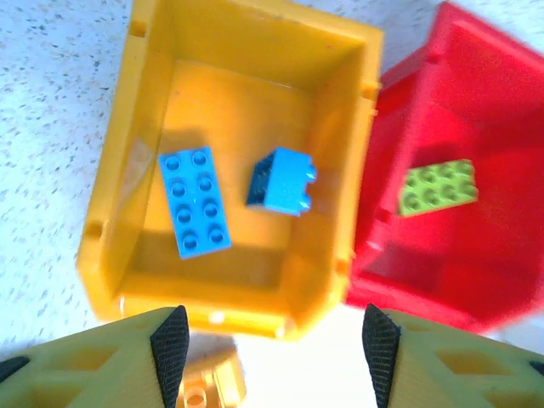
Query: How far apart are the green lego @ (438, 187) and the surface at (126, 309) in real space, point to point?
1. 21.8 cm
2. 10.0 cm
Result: 1. 21.8 cm
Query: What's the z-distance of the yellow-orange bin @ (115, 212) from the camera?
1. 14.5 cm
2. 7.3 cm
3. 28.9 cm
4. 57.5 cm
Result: 1. 14.5 cm
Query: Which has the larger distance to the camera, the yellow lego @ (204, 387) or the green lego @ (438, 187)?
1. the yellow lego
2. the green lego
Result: 2. the green lego
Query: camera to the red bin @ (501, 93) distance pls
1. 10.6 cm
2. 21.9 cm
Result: 2. 21.9 cm
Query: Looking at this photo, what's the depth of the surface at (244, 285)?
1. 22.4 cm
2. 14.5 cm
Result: 1. 22.4 cm
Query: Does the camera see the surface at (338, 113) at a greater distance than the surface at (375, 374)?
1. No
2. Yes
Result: 2. Yes
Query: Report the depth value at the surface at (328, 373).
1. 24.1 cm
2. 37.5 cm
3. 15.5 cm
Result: 1. 24.1 cm
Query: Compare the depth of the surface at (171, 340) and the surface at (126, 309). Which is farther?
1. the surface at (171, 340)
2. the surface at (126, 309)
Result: 2. the surface at (126, 309)
